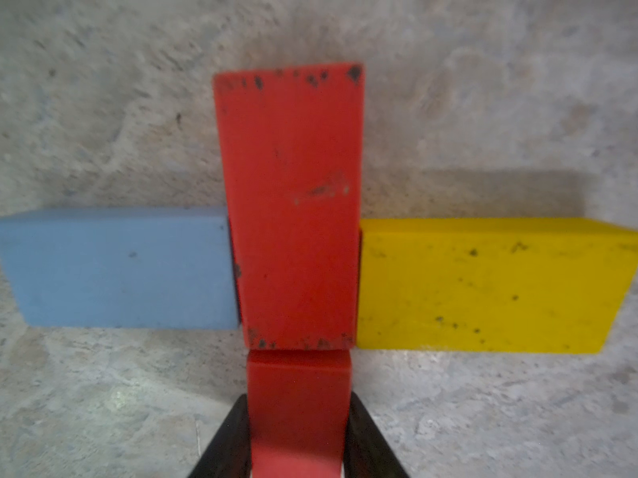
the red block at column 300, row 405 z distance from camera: 0.074 m.
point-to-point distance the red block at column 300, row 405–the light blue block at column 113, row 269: 0.060 m.
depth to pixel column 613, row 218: 0.073 m.
